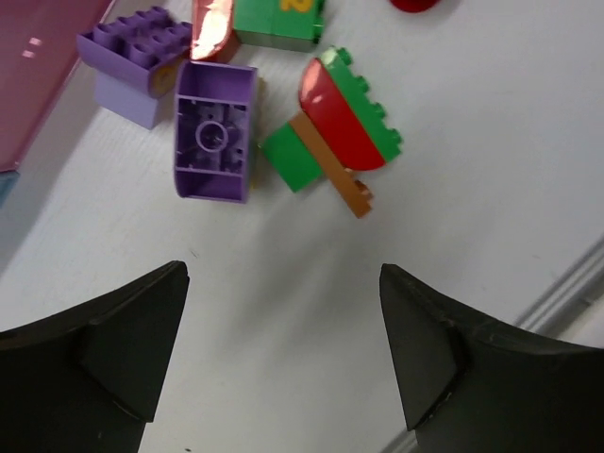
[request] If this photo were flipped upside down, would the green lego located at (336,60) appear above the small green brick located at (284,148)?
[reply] No
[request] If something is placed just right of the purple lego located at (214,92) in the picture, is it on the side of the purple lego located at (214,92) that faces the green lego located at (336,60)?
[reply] Yes
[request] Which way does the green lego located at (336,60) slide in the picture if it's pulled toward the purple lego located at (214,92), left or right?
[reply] Left
